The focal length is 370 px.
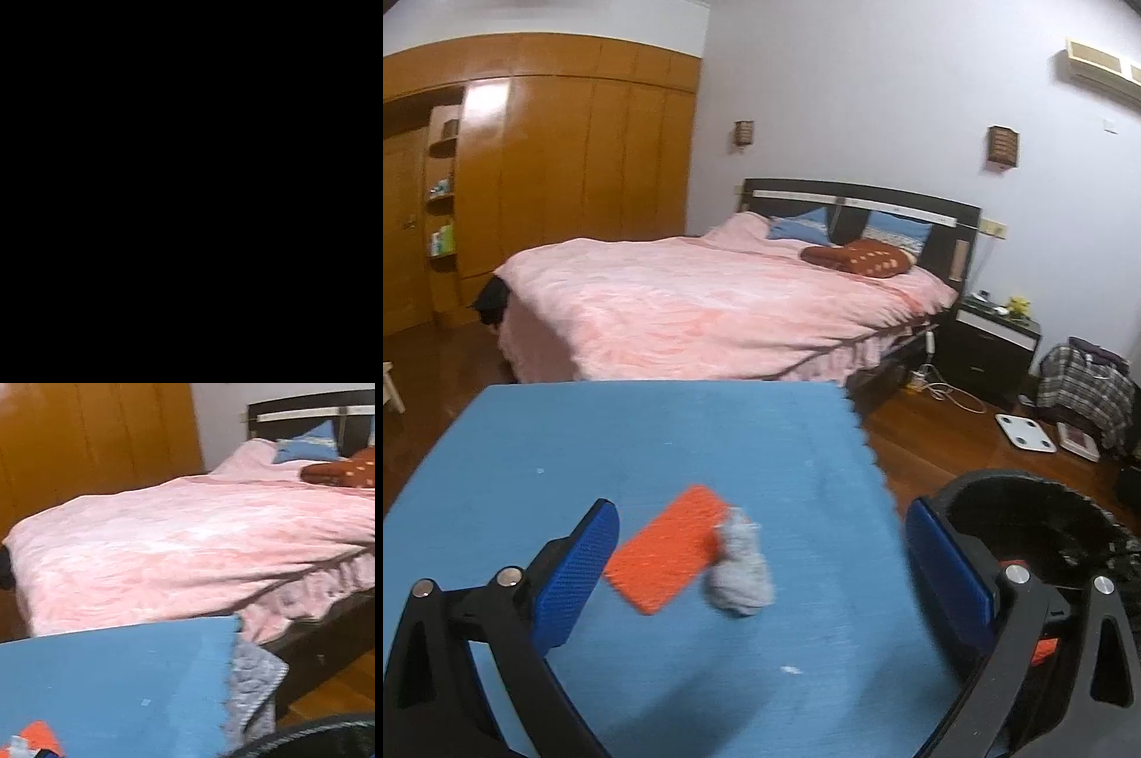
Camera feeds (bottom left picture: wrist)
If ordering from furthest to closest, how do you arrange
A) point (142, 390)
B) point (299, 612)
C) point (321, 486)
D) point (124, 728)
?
point (142, 390) → point (321, 486) → point (299, 612) → point (124, 728)

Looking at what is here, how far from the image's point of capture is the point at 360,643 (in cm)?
114.9

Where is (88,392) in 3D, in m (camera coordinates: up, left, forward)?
(1.667, 0.904, 3.055)

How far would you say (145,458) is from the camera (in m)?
3.50

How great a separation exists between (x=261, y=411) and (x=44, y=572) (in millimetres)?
2508

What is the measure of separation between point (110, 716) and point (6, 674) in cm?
25.5

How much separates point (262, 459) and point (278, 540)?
1611 millimetres

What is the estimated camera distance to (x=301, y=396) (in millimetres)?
2412

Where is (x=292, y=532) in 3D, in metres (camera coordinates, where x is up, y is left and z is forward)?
(0.111, -0.283, 0.986)

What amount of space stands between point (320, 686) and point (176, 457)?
9.955 ft

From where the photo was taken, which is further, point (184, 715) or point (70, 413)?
point (70, 413)

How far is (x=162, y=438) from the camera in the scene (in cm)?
352.8

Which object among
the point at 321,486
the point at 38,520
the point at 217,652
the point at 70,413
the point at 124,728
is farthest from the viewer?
the point at 70,413

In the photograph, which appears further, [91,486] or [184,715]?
[91,486]

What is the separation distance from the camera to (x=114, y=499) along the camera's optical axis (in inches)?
77.74

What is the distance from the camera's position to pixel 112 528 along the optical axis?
124.1cm

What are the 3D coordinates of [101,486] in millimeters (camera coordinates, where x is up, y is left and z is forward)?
(802, 793, 3344)

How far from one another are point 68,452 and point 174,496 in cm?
182.2

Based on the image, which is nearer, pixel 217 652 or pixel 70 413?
pixel 217 652

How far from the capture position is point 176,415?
3539 millimetres

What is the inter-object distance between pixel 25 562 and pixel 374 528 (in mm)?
1072

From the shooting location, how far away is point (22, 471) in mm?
2932

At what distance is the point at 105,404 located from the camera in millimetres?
3167
